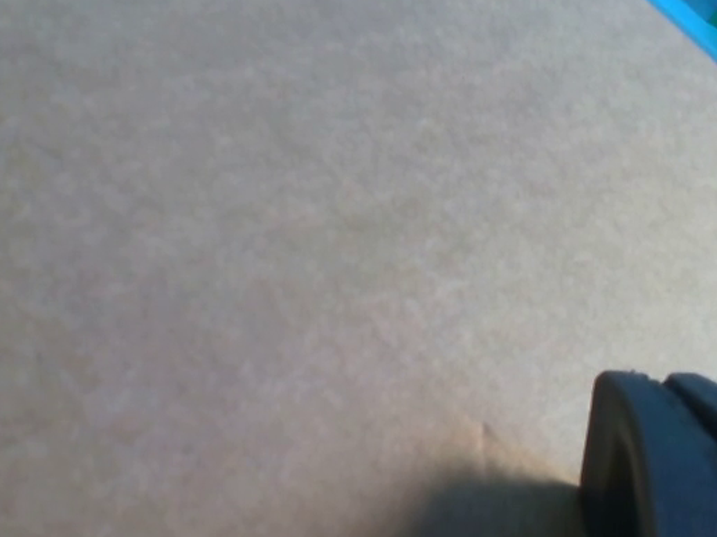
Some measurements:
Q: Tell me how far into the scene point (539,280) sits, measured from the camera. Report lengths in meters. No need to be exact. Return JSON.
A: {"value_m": 0.16}
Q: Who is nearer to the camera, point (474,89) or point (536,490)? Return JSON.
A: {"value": "point (536,490)"}
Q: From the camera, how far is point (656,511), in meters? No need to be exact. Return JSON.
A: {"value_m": 0.08}
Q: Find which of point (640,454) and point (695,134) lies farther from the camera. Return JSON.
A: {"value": "point (695,134)"}
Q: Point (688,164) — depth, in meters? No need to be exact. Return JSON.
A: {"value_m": 0.20}
